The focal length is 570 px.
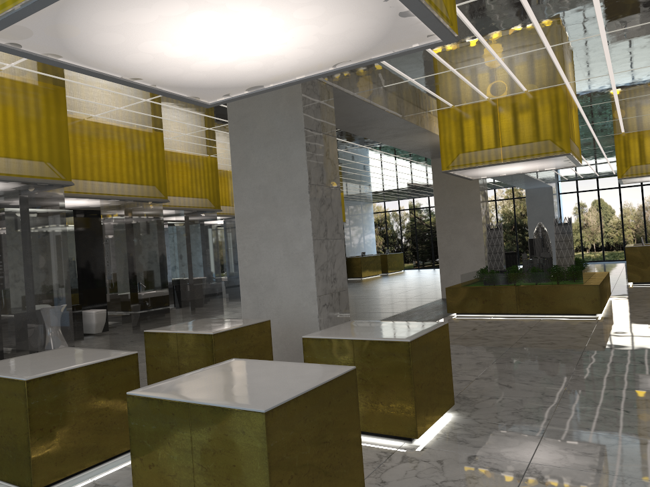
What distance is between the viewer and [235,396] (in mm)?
4134

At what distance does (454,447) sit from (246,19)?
480cm

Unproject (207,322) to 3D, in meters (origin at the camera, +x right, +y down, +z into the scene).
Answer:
(-1.82, 1.25, 8.79)

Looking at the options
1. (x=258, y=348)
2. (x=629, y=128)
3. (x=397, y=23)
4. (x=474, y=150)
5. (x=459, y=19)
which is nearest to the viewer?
(x=397, y=23)

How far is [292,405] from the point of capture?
4089mm

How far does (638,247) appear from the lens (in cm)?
2526

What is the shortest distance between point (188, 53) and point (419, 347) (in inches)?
158

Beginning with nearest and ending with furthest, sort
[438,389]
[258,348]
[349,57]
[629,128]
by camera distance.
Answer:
[349,57]
[438,389]
[258,348]
[629,128]

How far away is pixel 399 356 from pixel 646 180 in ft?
82.2

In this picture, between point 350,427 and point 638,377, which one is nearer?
point 350,427

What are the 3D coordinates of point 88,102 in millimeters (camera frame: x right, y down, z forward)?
(-5291, -3232, 12229)

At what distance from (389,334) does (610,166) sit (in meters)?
35.9

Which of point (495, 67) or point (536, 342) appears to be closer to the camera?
point (536, 342)

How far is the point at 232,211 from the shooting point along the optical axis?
24.6 metres

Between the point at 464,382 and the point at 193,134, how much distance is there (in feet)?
35.8

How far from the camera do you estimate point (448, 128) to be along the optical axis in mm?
17296

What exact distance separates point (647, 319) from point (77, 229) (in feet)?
49.8

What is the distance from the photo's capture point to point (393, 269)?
4625 cm

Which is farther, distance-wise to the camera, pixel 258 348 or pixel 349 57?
pixel 258 348

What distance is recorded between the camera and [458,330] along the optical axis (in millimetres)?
15000

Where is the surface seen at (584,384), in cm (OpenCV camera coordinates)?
(358, 203, 921)

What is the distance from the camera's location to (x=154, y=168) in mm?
15619

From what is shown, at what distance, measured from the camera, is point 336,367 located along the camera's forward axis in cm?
510
